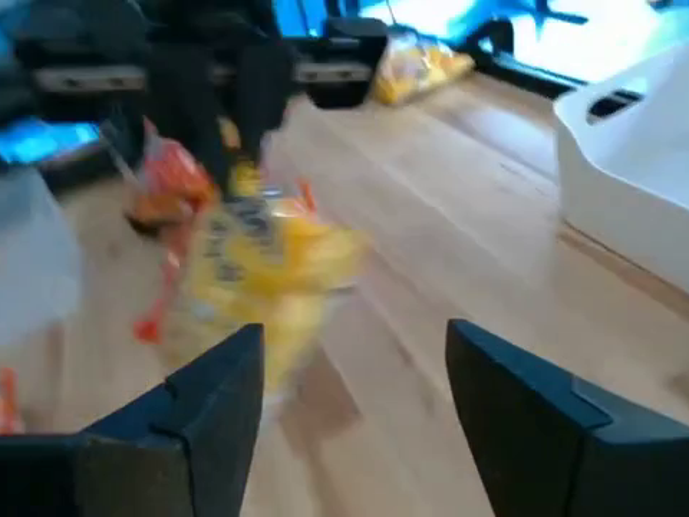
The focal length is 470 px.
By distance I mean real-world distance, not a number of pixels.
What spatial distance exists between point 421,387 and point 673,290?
0.517 ft

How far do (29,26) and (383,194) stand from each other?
28.2cm

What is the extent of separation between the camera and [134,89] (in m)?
0.226

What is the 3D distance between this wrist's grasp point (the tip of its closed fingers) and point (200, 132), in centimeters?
15.2

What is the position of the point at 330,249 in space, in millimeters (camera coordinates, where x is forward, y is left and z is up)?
(159, 5, 3)

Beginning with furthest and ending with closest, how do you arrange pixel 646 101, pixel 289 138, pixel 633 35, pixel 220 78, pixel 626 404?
pixel 633 35
pixel 289 138
pixel 646 101
pixel 220 78
pixel 626 404

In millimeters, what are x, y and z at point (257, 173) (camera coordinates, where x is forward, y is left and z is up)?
(211, 40, 39)

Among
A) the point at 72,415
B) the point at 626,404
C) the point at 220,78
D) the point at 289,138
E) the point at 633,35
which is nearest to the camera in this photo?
the point at 626,404

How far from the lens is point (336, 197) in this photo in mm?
423

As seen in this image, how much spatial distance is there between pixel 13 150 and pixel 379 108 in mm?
602

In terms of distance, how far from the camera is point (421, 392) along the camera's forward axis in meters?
0.263

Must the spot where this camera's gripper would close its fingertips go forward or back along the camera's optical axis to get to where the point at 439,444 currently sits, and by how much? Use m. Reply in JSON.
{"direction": "forward", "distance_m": 0.130}

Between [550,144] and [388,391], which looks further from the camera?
[550,144]

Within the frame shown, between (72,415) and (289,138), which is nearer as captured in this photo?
(72,415)

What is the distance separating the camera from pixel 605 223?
30.2 centimetres

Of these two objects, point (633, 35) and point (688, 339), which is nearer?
point (688, 339)

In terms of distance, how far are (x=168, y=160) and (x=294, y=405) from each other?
0.812 feet

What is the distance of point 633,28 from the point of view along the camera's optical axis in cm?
247.5

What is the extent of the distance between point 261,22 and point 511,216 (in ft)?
0.741

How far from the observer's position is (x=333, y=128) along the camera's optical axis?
528 millimetres

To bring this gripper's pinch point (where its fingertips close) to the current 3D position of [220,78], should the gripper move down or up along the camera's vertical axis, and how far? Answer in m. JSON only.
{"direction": "up", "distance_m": 0.111}

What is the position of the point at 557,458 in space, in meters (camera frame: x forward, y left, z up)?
(0.066, -0.030, -0.028)

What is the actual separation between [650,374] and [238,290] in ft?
0.706

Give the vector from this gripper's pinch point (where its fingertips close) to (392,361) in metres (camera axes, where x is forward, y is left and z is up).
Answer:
(0.172, -0.025, -0.043)

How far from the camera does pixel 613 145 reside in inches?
13.75

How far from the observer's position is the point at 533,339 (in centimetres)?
27.4

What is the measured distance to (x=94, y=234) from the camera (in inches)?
18.39
